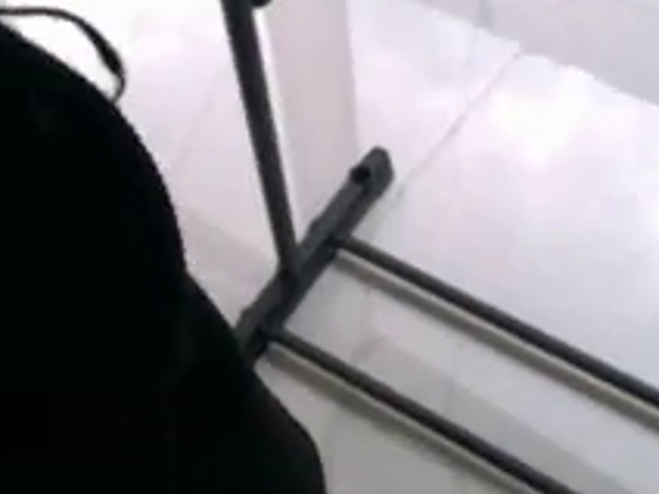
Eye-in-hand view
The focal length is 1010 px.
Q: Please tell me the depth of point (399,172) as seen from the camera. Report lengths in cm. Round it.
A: 119 cm.
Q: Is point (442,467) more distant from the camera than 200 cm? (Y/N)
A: N.
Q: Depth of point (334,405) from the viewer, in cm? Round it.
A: 105 cm.
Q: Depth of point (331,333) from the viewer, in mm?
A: 1101 mm.
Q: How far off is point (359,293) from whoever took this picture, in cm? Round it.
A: 113 cm.
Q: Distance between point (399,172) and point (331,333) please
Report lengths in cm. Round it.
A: 22 cm.
